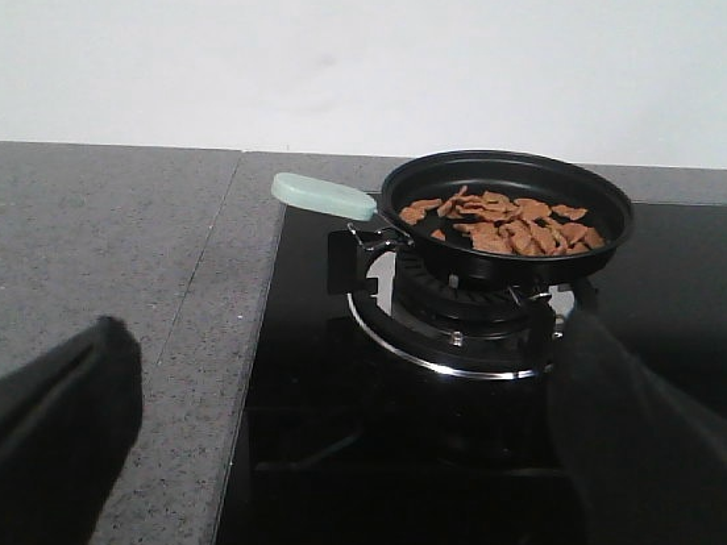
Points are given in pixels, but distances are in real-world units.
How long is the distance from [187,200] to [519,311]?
0.327m

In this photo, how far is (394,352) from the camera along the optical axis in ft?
1.373

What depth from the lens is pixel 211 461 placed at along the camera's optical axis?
352 millimetres

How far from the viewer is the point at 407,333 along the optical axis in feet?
1.371

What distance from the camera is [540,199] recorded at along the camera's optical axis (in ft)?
1.579

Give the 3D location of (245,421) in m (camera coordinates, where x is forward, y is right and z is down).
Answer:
(0.371, -0.066, 0.084)

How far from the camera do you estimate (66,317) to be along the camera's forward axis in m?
0.445

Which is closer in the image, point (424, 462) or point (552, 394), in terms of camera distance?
point (552, 394)

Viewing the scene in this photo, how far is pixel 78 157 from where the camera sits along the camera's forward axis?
2.162 ft

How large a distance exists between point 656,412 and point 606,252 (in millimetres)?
312

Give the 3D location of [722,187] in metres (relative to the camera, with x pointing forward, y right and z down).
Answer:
(0.673, 0.374, -0.089)

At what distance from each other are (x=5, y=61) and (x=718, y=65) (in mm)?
717

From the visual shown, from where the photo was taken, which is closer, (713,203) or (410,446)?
(410,446)

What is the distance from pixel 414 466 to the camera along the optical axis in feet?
1.145

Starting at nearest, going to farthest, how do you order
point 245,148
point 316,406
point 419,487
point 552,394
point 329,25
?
point 552,394, point 419,487, point 316,406, point 329,25, point 245,148

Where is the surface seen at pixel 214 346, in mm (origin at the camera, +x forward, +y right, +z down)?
(428, -98, 48)

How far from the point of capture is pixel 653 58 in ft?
2.109

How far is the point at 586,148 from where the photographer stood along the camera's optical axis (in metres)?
0.699

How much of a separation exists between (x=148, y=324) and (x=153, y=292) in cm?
3.7

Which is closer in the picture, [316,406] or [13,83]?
[316,406]

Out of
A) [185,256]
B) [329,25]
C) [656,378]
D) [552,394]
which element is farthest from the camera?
[329,25]

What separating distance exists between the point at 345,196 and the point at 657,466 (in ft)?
1.008

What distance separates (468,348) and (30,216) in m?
0.392
